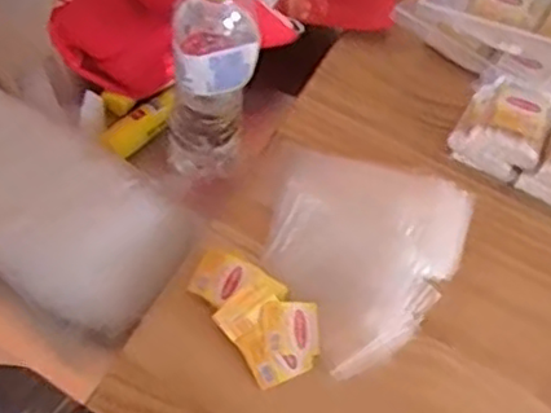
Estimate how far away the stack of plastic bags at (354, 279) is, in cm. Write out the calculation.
Opposite edges: (380, 166), (336, 378)
Physical span ~ 16.5 cm
Apparent span = sqrt((380 - 336)**2 + (378 - 166)**2) = 217 px
Focal length ~ 780 px
Depth = focal length * physical span / apparent span = 780 * 16.5 / 217 = 59.3 cm
